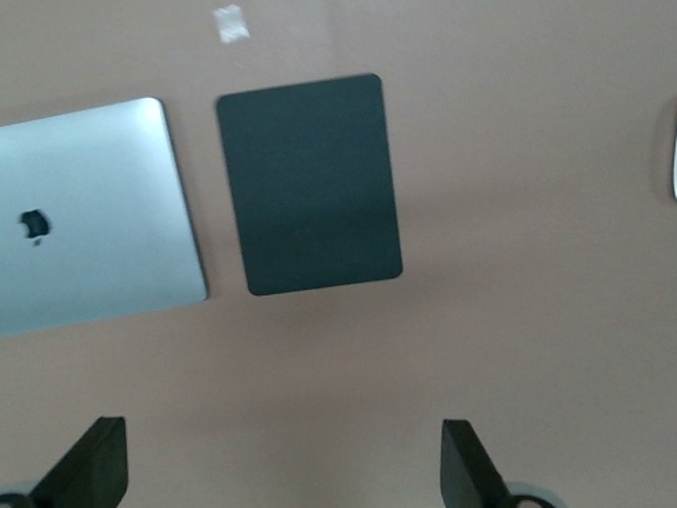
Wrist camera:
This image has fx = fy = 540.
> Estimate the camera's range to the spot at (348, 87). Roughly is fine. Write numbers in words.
twenty inches
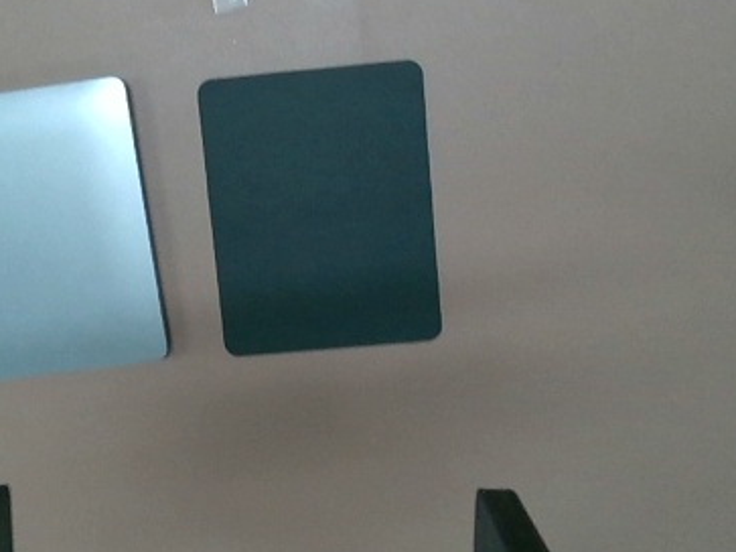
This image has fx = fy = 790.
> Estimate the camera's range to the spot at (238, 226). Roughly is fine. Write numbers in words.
twenty-three inches
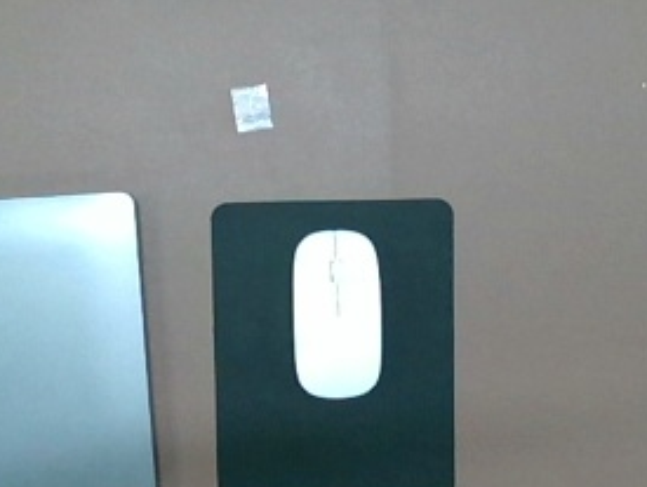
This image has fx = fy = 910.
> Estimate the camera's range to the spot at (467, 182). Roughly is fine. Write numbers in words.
twenty-five inches
